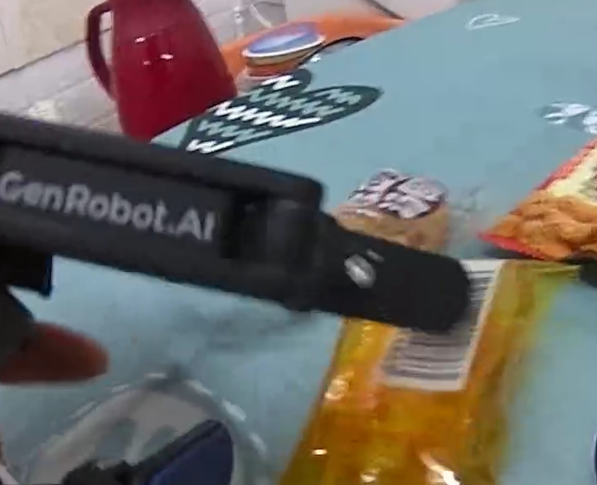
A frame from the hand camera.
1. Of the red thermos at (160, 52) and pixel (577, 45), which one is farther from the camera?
red thermos at (160, 52)
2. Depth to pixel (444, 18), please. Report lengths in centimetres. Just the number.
54.1
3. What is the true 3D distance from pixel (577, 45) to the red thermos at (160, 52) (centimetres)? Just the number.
39.0
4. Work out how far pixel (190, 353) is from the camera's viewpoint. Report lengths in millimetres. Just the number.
236
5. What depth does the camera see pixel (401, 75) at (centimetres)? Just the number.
43.1
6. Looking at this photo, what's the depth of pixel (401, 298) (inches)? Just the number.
5.3
